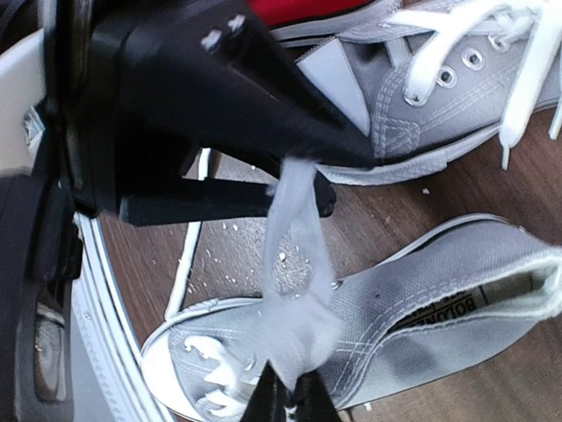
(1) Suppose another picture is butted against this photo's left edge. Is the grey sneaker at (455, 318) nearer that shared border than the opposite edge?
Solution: No.
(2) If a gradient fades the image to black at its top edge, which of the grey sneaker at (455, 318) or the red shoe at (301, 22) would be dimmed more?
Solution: The red shoe.
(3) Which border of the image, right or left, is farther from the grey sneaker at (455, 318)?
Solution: Left.
